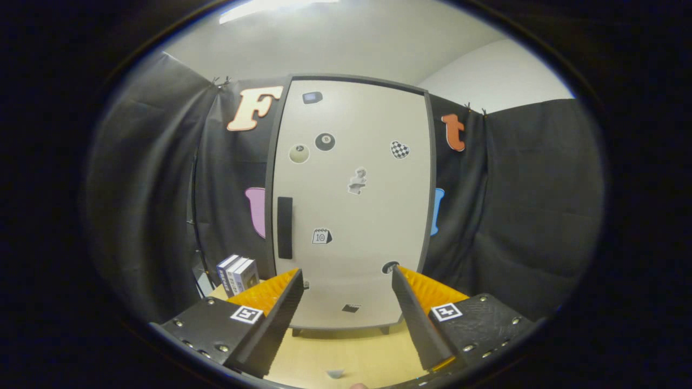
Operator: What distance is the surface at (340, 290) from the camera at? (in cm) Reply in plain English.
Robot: The depth is 37.9 cm.
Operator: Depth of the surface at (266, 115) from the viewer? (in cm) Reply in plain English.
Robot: 66.5 cm, roughly.
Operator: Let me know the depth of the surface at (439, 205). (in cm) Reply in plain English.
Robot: The camera is 87.1 cm from the surface at (439, 205).
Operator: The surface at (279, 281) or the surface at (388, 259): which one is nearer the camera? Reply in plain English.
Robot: The closer one is the surface at (279, 281).
